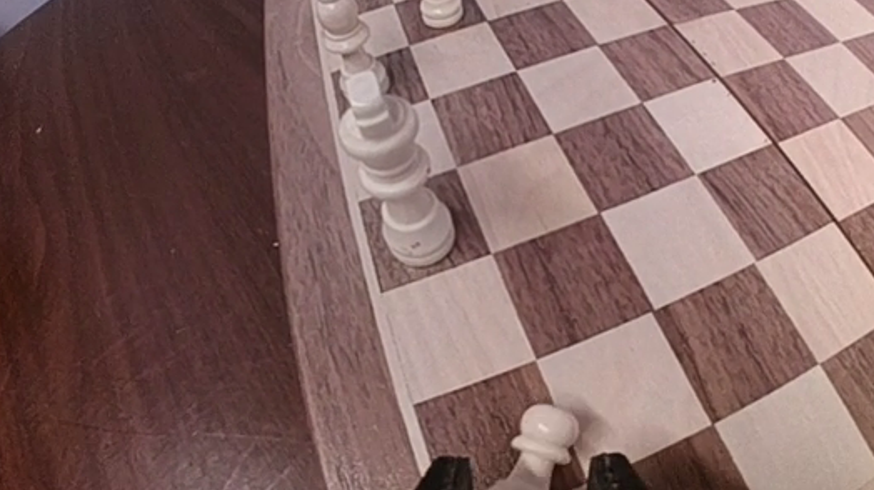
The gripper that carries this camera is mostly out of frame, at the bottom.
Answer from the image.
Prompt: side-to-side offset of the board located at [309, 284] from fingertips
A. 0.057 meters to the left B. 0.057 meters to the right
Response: A

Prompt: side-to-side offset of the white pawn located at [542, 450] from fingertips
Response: 0.003 meters to the right

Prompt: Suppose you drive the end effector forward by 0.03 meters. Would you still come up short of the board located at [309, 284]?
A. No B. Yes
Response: B

